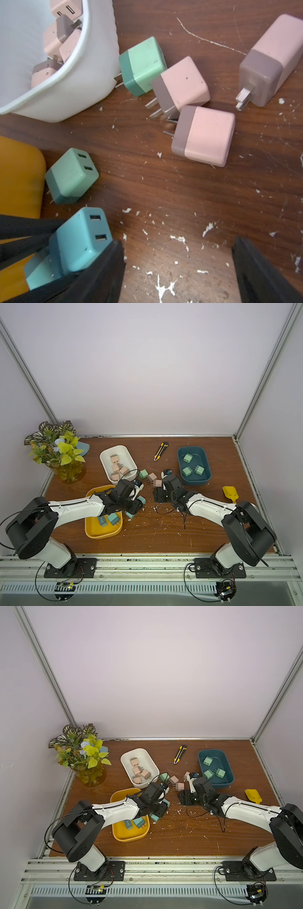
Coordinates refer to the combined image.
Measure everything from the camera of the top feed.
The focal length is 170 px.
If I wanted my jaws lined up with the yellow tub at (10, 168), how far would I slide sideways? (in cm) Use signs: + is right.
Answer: -18.4
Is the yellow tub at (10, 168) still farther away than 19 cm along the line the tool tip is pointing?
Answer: no
